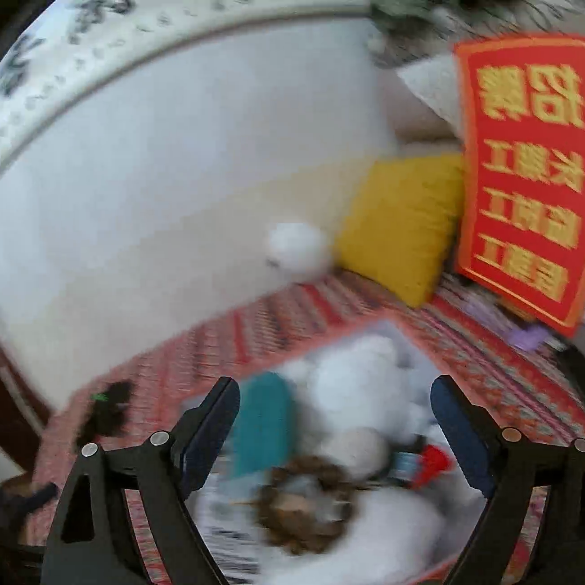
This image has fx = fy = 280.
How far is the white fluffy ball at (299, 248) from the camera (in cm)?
78.8
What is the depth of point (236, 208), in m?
0.727
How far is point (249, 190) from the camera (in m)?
0.720
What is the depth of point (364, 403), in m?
0.328
